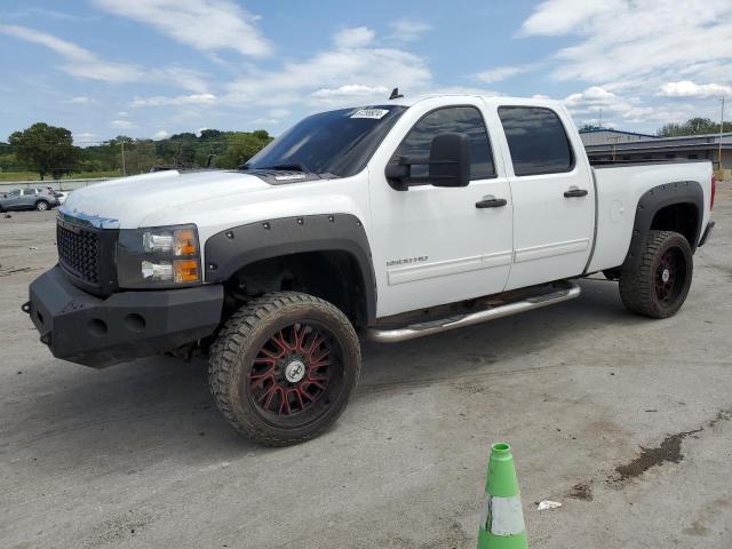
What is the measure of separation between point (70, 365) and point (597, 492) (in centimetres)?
395

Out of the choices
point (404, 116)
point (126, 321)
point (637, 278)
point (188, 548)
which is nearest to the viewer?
point (188, 548)

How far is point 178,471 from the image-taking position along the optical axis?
10.7 ft

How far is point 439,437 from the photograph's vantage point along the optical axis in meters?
3.53

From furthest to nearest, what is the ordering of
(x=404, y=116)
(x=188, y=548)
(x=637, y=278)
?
(x=637, y=278)
(x=404, y=116)
(x=188, y=548)

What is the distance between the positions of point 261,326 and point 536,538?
1624 mm

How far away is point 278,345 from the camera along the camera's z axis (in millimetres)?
3391

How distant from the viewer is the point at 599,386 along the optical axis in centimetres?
423

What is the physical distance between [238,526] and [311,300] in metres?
1.22

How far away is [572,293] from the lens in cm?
493

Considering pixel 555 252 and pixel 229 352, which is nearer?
pixel 229 352

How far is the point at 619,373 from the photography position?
4457 mm

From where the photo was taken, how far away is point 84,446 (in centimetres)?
357

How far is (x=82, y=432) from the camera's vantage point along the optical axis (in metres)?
3.75

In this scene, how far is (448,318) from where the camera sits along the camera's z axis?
4188 millimetres

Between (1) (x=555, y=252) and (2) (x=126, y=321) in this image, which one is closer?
(2) (x=126, y=321)

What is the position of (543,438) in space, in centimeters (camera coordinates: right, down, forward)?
(98, 90, 347)

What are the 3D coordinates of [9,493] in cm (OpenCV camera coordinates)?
(-174, 107, 307)

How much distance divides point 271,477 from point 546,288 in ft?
9.48

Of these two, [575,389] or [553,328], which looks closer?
[575,389]

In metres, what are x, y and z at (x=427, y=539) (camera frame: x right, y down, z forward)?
(0.25, 1.09, 2.59)

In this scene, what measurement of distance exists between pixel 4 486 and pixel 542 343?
12.8ft

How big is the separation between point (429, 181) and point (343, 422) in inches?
60.5
